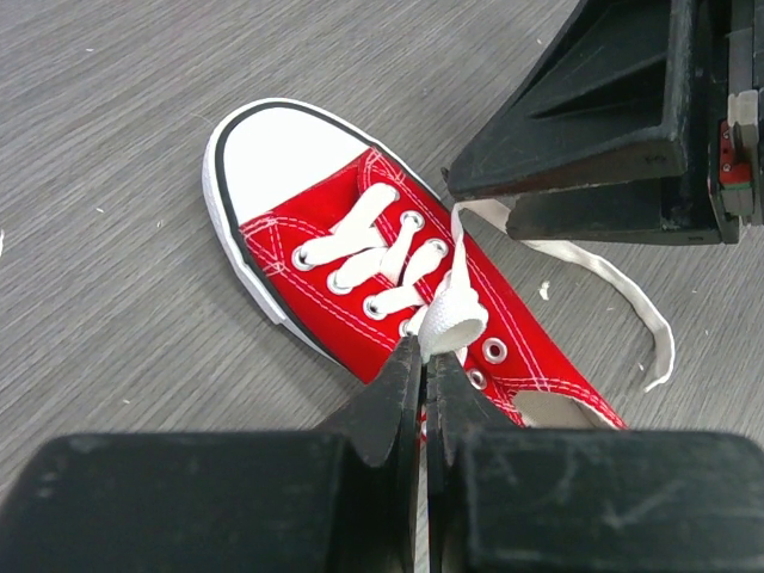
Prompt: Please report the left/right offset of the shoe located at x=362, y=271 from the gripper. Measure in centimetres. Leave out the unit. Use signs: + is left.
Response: 2.2

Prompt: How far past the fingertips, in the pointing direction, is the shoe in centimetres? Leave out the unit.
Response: 4.7

